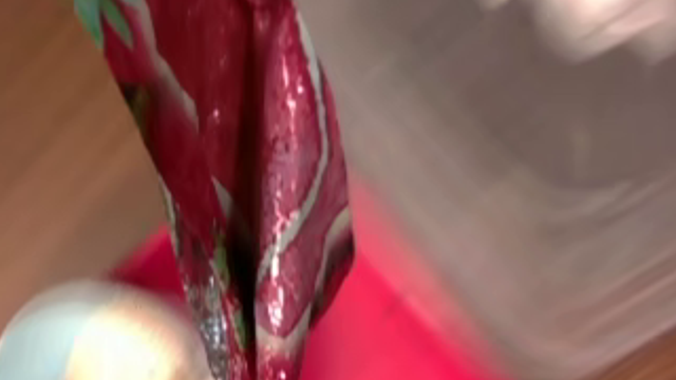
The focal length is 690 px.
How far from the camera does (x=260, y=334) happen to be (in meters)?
0.088

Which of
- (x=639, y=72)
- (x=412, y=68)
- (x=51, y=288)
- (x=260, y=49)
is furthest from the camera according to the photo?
(x=51, y=288)

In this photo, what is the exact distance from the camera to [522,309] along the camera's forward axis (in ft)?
0.871

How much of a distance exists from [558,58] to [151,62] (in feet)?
0.646

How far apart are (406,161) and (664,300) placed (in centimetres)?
10.3

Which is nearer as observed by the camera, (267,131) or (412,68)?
(267,131)

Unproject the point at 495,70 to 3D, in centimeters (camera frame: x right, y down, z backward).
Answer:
(5.8, -4.5, -26.2)

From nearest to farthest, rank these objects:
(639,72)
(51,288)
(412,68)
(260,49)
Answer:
(260,49) → (639,72) → (412,68) → (51,288)

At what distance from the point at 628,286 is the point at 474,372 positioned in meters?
0.064

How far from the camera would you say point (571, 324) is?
0.262 meters

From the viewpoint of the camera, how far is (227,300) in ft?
0.303

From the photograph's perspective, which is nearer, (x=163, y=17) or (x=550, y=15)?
(x=163, y=17)

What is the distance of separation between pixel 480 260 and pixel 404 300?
0.034 metres

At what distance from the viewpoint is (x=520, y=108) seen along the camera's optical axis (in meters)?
0.260

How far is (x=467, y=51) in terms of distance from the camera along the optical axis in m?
0.264

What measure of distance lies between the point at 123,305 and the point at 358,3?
6.43 inches

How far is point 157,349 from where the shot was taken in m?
0.296

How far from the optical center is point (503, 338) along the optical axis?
268mm

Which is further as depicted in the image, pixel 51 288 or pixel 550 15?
pixel 51 288

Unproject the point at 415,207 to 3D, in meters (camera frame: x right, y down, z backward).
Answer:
(0.029, 0.007, -0.272)

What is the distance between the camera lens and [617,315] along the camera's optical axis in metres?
0.258

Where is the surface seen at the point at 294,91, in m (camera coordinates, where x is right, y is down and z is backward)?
(-0.006, -0.013, -0.087)

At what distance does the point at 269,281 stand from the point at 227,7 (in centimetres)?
3.5
